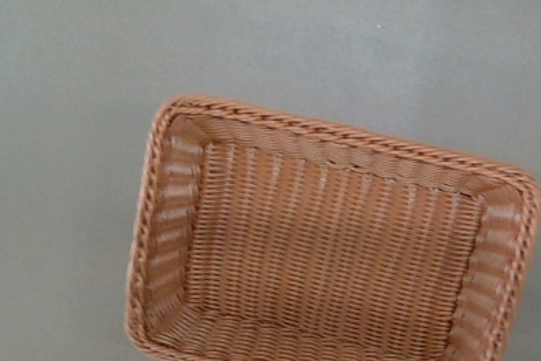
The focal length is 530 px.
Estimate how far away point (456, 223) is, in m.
0.514
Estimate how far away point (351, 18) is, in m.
0.491
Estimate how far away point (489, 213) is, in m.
0.504
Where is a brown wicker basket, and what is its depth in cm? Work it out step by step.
Position in the image: (155, 231)
Edges: (137, 216), (517, 304)
Apparent span = √((517 − 137)² + (304 − 216)²) = 390 px
Actual span ≈ 34.4 cm
Depth = focal length × actual span ÷ apparent span = 530 × 34.4 ÷ 390 = 46.7 cm
